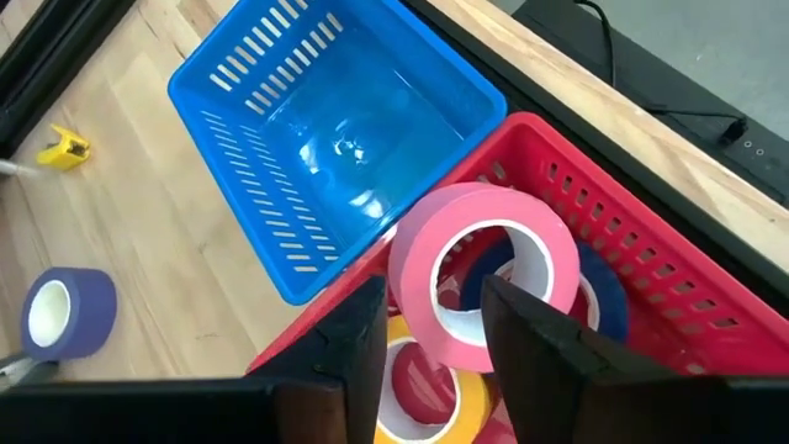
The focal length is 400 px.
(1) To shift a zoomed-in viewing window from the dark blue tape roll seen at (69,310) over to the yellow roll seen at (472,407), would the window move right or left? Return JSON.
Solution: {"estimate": "right"}
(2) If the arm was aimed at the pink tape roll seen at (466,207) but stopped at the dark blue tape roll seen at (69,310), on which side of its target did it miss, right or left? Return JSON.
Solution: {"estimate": "left"}
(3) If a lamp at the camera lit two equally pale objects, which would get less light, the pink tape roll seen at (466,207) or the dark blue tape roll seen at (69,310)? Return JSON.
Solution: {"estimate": "the dark blue tape roll"}
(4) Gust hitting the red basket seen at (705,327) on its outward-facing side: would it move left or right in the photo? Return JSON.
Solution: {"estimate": "left"}
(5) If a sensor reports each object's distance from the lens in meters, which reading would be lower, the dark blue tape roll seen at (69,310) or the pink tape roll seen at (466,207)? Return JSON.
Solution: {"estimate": "the pink tape roll"}
